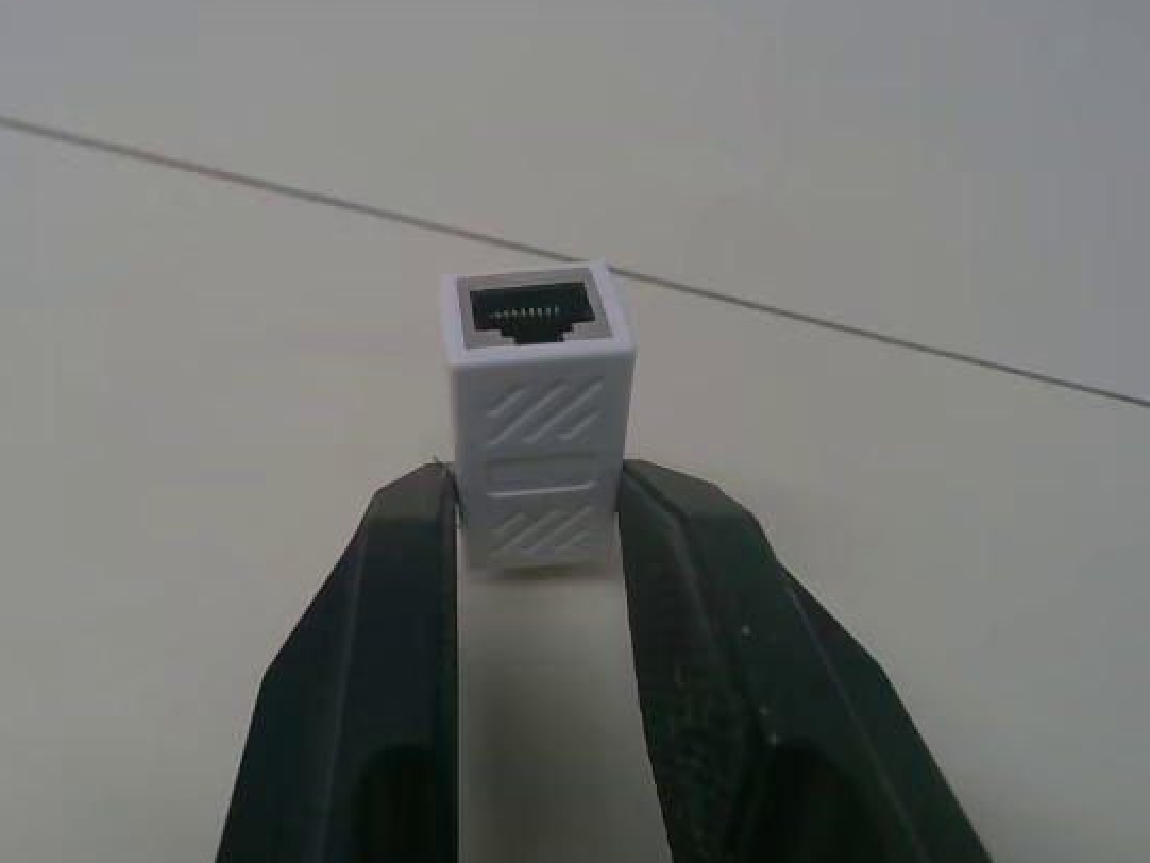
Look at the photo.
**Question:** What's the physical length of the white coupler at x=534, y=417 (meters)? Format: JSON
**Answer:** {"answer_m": 0.037}

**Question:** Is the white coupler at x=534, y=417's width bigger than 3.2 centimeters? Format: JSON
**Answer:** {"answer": false}

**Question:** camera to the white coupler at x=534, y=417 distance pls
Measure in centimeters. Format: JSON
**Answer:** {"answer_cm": 9.2}

